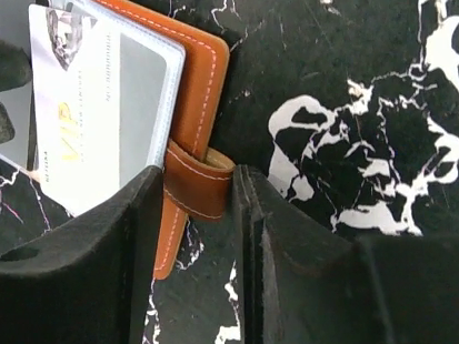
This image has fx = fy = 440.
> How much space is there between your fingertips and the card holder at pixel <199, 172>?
About 0.2 cm.
